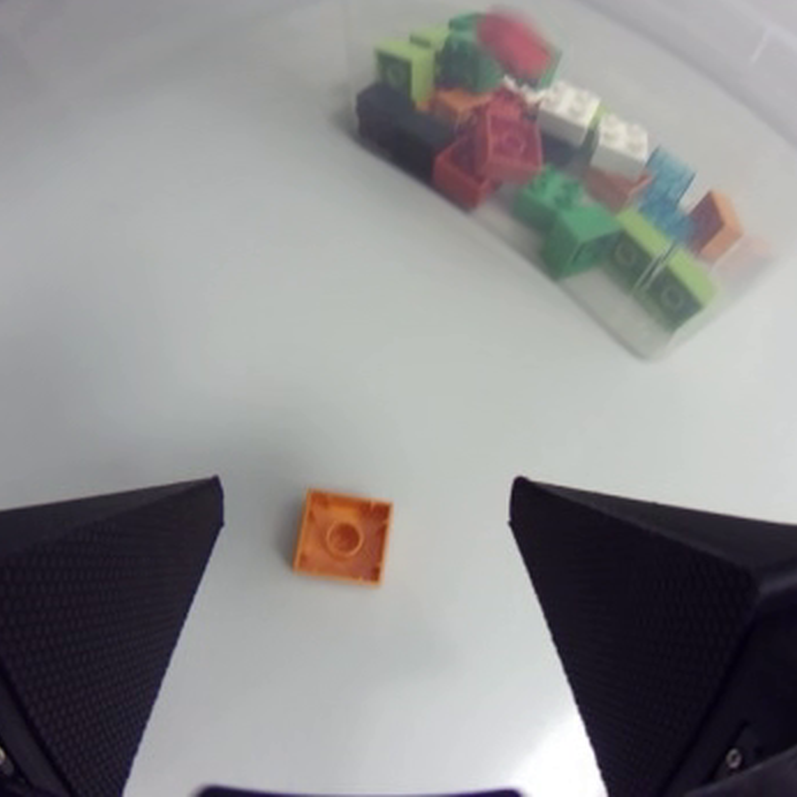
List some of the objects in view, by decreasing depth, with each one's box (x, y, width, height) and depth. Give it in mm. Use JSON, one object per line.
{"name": "orange toy brick", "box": [433, 136, 65, 74], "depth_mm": 267}
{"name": "green toy brick", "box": [375, 39, 60, 65], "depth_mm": 233}
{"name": "green toy brick", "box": [541, 205, 81, 74], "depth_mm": 229}
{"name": "orange toy brick", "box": [431, 88, 60, 39], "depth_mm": 228}
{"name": "red toy brick", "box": [475, 111, 66, 73], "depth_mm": 224}
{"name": "green toy brick", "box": [514, 166, 71, 67], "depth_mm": 223}
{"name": "green toy brick", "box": [438, 30, 66, 64], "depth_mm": 204}
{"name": "green toy brick", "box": [608, 210, 67, 78], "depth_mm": 202}
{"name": "green toy brick", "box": [636, 249, 80, 80], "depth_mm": 199}
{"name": "orange toy brick", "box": [585, 168, 67, 44], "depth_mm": 195}
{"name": "white toy brick", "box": [537, 81, 64, 64], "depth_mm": 185}
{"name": "orange toy brick", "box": [293, 488, 99, 97], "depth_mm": 184}
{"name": "red toy brick", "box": [477, 12, 76, 69], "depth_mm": 177}
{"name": "white toy brick", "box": [590, 115, 60, 65], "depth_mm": 176}
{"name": "blue toy brick", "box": [645, 147, 51, 56], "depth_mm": 167}
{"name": "orange toy brick", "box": [691, 191, 51, 72], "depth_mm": 164}

